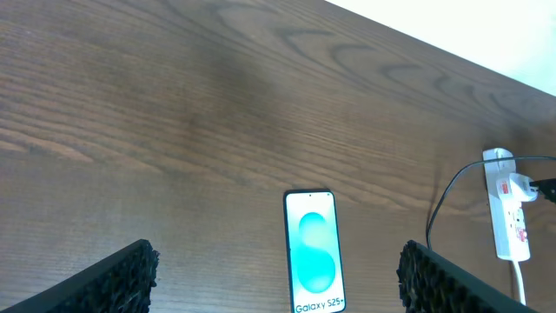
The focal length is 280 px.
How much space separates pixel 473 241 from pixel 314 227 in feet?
1.06

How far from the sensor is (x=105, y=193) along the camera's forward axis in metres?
0.31

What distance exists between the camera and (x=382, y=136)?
47.2 centimetres

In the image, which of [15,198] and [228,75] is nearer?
[15,198]

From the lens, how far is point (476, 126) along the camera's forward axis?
57.3 centimetres

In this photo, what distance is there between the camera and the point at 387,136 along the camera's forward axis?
0.48m

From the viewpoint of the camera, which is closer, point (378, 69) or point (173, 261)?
point (173, 261)

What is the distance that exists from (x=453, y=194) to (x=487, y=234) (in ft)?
0.33

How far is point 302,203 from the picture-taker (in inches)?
14.98

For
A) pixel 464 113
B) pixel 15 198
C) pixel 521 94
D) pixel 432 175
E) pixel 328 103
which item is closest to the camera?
pixel 15 198

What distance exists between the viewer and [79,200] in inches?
11.64

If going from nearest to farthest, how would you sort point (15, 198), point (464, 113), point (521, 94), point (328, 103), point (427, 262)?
point (427, 262), point (15, 198), point (328, 103), point (464, 113), point (521, 94)

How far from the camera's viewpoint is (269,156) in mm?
388

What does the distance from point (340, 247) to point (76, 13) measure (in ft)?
1.48

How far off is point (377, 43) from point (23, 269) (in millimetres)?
591

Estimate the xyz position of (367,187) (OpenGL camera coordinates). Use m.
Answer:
(0.134, -0.047, -0.436)

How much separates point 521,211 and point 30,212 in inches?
29.19

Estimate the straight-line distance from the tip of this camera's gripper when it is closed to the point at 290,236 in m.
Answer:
0.28

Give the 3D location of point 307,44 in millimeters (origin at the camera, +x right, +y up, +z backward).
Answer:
(44, 183, -459)

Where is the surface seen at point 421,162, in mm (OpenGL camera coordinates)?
(248, -9, -492)

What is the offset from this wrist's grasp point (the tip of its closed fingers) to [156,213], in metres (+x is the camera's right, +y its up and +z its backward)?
(-0.139, -0.031, -0.225)

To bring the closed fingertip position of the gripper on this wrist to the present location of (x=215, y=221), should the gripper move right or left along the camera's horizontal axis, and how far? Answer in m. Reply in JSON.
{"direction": "left", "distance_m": 0.078}

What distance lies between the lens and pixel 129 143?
0.33m

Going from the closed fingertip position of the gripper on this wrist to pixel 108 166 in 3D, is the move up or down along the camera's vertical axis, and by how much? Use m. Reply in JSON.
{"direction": "up", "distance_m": 0.023}

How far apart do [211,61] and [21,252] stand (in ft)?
0.98

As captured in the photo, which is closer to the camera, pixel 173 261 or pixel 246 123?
pixel 173 261

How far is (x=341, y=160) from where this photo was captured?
0.43m
